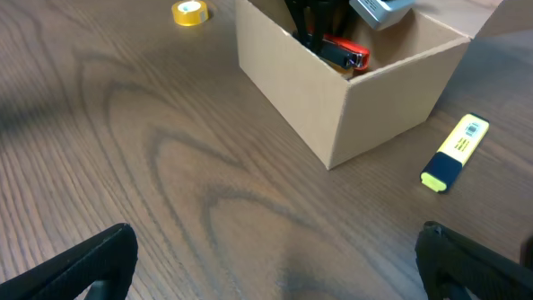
| end effector advance needed to reach the yellow tape roll (inches) | 17 |
| fingertips to the yellow highlighter along approach axis (inches) | 6 |
| the yellow tape roll vertical displacement from gripper boresight, wrist camera (inches) | up 3 |
| the yellow tape roll left/right of gripper | left |
